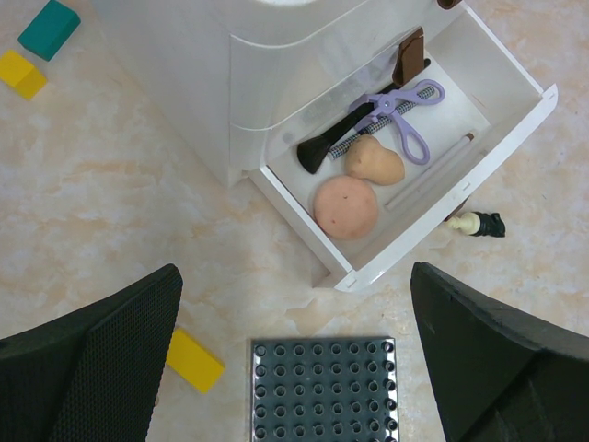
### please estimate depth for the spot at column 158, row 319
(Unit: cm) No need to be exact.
Measured from the camera, the spot at column 158, row 319 is 12 cm away.

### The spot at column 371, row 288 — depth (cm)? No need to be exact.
The distance between the lens and the spot at column 371, row 288 is 37 cm.

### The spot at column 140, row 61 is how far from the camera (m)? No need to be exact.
The spot at column 140, row 61 appears at a camera distance of 0.30 m.

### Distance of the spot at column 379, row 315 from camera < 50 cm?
yes

